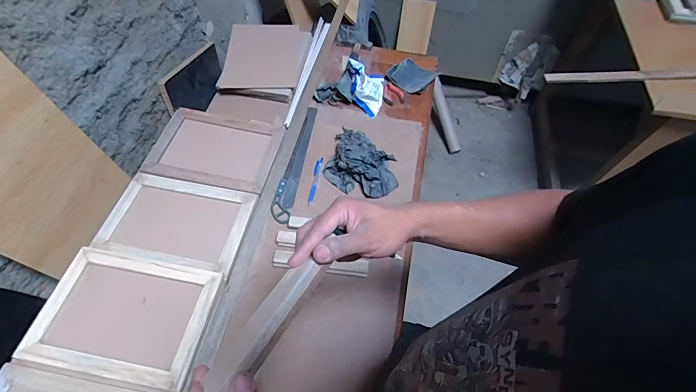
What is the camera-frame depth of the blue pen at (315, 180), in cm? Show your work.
Edge pixels: (322, 156), (309, 204)
True size across the line of sight ≈ 12.1 cm
Size in the image = sqrt((322 - 309)^2 + (204 - 156)^2) = 50 px
Focal length ≈ 360 px
Distance = focal length * true size / size in the image = 360 * 12.1 / 50 = 87.1 cm
